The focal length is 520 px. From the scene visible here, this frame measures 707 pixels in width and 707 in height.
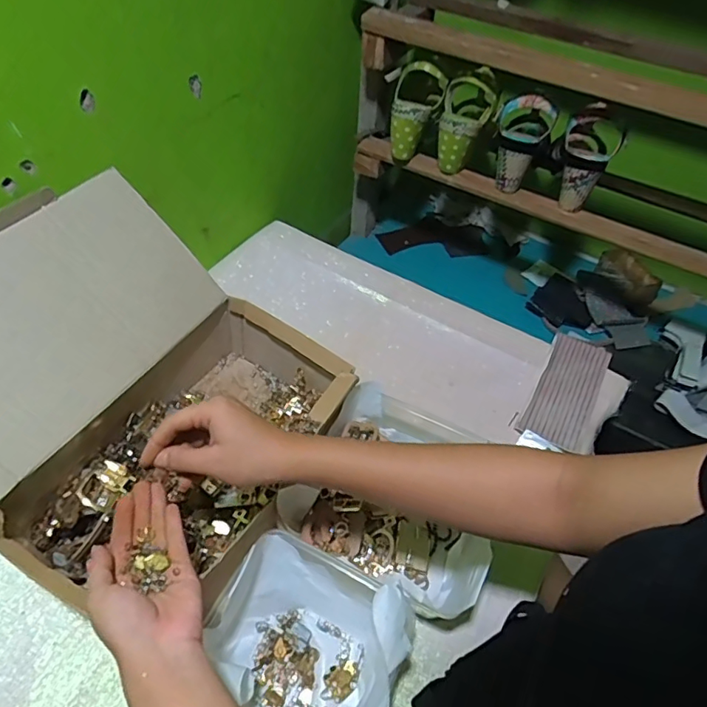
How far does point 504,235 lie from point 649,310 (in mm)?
343

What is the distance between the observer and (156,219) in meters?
0.596

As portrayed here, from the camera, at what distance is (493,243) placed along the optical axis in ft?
3.796

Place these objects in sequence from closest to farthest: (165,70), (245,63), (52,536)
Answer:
(52,536) → (165,70) → (245,63)

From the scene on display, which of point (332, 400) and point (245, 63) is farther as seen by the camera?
point (245, 63)

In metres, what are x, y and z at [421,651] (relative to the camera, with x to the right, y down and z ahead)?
(0.066, 0.288, 0.502)

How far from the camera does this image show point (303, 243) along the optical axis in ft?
2.827

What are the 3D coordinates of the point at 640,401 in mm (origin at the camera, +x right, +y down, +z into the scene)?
(482, 81, 867)

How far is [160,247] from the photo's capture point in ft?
1.954

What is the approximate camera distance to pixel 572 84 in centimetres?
68.5

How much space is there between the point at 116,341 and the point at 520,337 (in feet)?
1.776

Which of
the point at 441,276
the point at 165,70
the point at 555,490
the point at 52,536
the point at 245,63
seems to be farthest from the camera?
the point at 441,276

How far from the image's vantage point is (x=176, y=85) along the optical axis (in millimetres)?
621

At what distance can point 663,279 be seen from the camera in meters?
1.072

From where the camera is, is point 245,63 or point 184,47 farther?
point 245,63

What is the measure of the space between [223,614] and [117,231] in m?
0.406

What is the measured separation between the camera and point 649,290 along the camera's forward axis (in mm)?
1039

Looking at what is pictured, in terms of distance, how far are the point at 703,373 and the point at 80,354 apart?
3.060 ft

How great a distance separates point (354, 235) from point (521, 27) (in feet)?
1.599

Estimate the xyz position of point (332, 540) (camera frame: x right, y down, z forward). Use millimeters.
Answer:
(-21, 193, 535)

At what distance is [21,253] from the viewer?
51.2 cm

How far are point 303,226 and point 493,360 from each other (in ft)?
1.659

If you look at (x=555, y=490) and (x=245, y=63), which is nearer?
(x=555, y=490)
